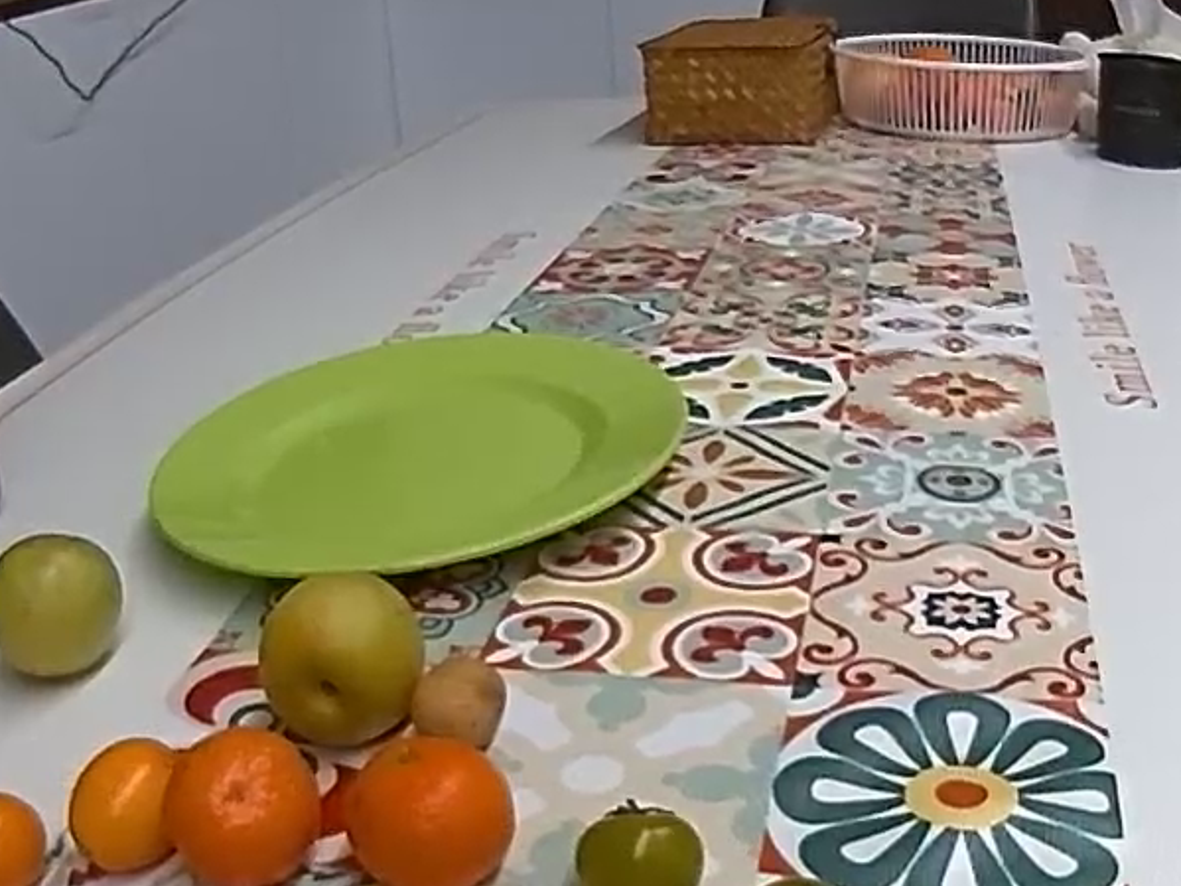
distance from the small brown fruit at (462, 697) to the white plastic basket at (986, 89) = 908 mm
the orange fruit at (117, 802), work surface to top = 28 mm
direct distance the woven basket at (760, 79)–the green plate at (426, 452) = 676 mm
